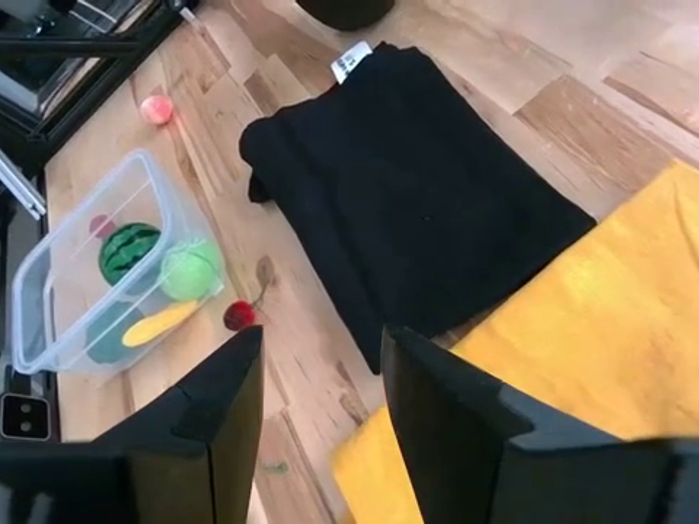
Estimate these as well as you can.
Please say if the striped green melon is on the left or right of the tool. left
Are the gripper fingertips closer than 0.1 m to the yellow cloth at (613, 339)? No.
Relative to the hand, does the black cloth at (431, 223) fall on the left or right? Going by the photo, right.
